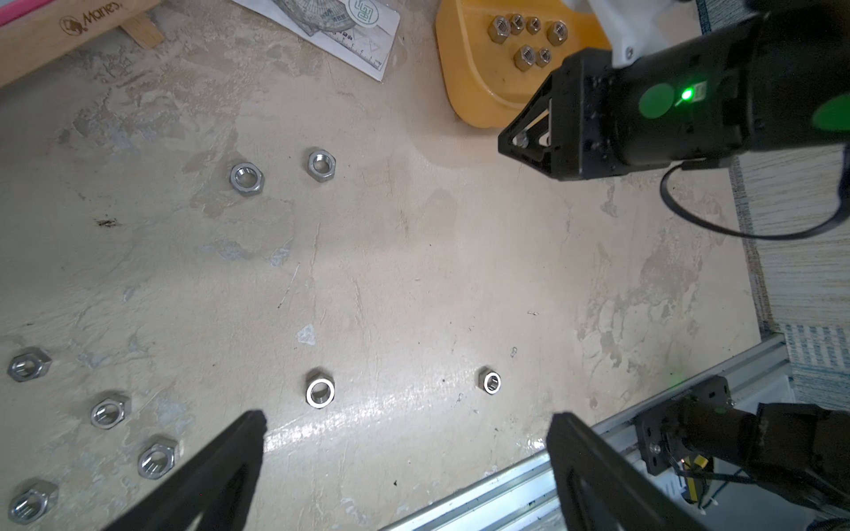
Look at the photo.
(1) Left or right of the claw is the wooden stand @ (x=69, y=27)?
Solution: left
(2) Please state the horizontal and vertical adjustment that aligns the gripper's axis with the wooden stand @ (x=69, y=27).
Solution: left by 209 mm, up by 124 mm
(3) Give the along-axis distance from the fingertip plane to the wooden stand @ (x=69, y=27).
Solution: about 158 mm
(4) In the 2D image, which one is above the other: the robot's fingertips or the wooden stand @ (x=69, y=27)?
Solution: the wooden stand @ (x=69, y=27)
